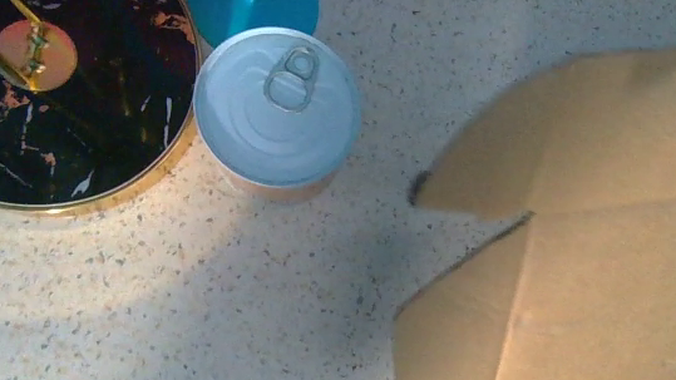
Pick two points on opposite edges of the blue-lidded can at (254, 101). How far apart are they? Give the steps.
Physical size ≈ 7.4 cm
Edge pixels: (200, 74), (349, 149)
Apparent size = sqrt((349 - 200)^2 + (149 - 74)^2) = 167 px
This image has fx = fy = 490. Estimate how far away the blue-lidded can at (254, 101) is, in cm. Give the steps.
Distance = focal length * physical size / apparent size = 490 * 7.4 / 167 = 21.7 cm
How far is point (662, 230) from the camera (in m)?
0.16
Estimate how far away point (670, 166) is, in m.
0.14
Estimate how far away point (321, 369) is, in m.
0.28
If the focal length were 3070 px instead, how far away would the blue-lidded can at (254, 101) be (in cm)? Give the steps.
Distance = focal length * physical size / apparent size = 3070 * 7.4 / 167 = 136.0 cm
